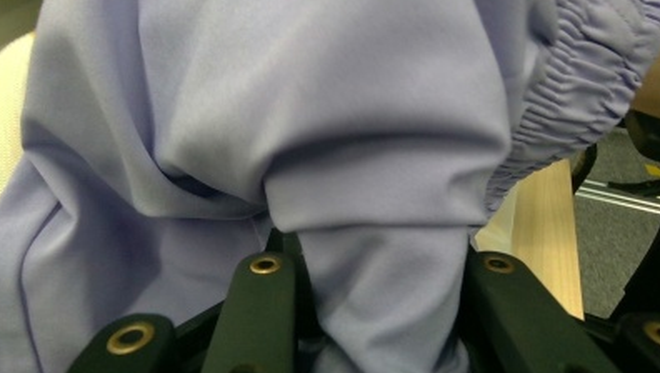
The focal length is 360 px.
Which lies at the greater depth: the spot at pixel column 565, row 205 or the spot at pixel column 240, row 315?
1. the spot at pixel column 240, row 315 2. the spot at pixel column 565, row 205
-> 2.
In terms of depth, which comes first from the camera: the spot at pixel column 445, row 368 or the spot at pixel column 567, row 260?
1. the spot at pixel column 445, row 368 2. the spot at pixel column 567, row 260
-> 1.
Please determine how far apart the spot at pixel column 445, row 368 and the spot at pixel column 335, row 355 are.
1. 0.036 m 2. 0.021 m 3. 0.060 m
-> 2.
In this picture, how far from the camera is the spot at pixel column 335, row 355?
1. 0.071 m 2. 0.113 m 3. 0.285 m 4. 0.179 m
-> 1.
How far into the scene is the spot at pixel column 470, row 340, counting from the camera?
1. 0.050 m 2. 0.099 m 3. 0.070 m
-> 3.
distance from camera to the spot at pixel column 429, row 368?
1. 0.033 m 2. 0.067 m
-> 2.
